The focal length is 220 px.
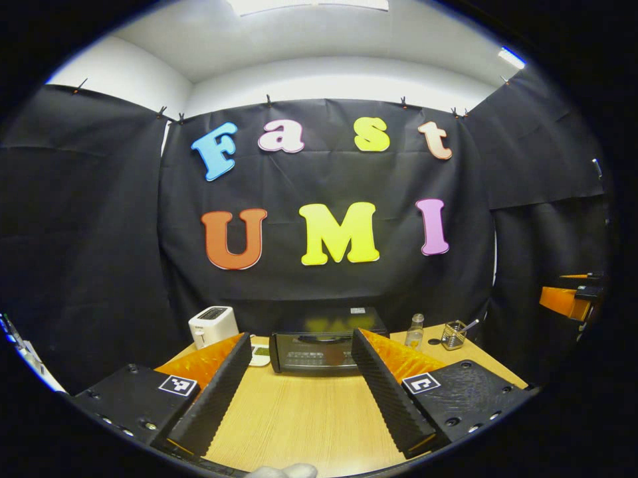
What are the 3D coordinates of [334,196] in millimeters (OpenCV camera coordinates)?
(67, -204, 873)

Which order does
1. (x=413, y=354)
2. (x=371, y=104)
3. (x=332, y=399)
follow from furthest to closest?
(x=371, y=104) > (x=332, y=399) > (x=413, y=354)

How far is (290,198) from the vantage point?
868mm

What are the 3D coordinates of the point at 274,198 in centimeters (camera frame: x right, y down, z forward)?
(-18.4, -19.7, 86.4)

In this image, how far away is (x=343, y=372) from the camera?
483 mm

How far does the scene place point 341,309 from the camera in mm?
648

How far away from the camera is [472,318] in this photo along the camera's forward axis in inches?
30.50

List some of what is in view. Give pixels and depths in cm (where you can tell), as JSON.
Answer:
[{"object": "small white dish", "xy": [260, 358], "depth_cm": 57.3}, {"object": "dark round lid", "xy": [432, 340], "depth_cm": 60.4}, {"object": "white toaster", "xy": [213, 325], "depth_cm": 56.2}, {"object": "wooden table", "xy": [298, 419]}, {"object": "black electric oven", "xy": [316, 348], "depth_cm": 48.2}]

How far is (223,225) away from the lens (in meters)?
0.830

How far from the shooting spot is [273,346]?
1.573 ft

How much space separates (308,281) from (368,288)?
247 mm

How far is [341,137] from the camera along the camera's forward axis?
88.7 centimetres

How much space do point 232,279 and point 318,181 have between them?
0.590 meters

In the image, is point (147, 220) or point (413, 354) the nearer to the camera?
point (413, 354)

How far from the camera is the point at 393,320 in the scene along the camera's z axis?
81.9cm

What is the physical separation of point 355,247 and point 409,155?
573 millimetres

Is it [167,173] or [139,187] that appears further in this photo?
[167,173]

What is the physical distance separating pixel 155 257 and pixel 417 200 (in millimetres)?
1193
